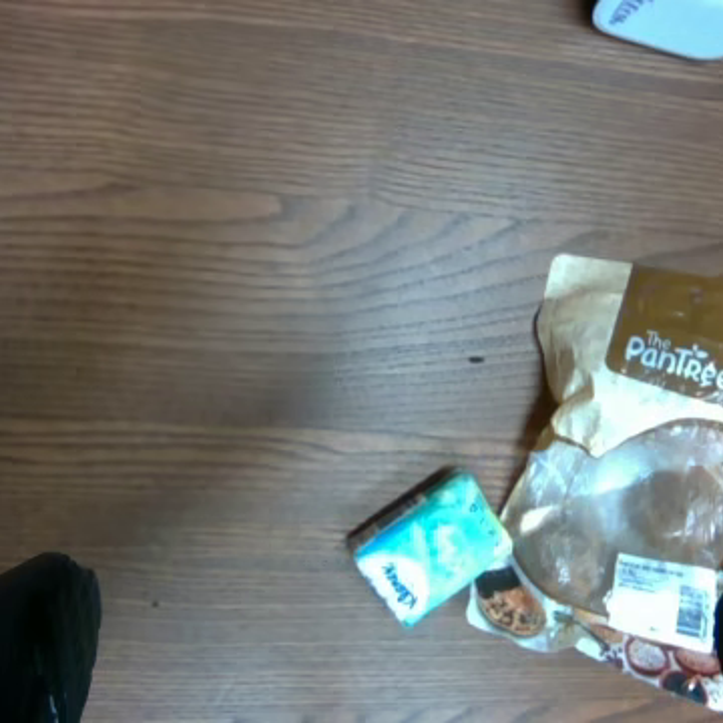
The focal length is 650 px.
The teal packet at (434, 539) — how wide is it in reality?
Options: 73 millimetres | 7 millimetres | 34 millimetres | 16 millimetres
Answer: 73 millimetres
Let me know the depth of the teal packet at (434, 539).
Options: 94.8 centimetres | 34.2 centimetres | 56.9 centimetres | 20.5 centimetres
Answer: 34.2 centimetres
